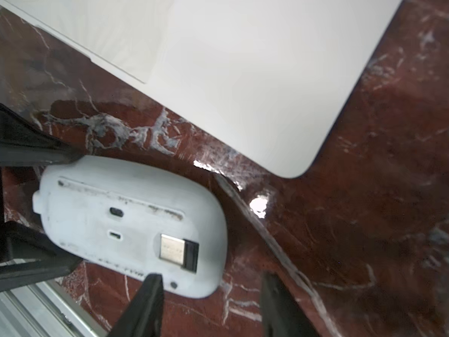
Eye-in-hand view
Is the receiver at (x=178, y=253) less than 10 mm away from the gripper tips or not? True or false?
False
